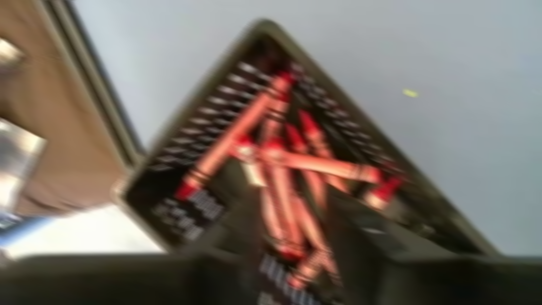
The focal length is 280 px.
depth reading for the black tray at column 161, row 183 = 0.145 m
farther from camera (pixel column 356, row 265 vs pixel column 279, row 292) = pixel column 279, row 292
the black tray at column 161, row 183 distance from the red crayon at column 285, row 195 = 0.068 m
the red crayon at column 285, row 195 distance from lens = 0.158 m
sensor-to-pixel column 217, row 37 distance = 0.164 m
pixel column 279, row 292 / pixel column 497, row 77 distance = 0.162 m
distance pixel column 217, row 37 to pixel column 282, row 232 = 0.123 m
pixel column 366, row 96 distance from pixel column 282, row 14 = 0.065 m
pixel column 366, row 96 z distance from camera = 0.154 m
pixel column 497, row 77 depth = 0.139 m
